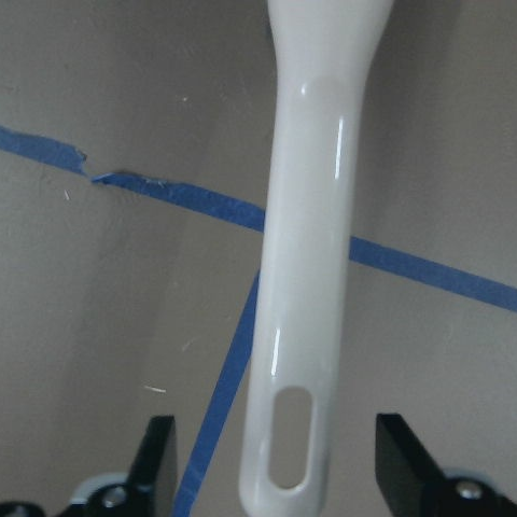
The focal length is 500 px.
**Question:** Test item: indicate whether the brush handle is located left or right of the gripper. Answer in a sentence.
**Answer:** Relative to my fingers, the brush handle is on my right.

**Question:** Checking: how far is the brush handle from my camera right now? No need to be exact. Answer in a sentence.
**Answer:** The camera sees the brush handle at a depth of 13 cm.

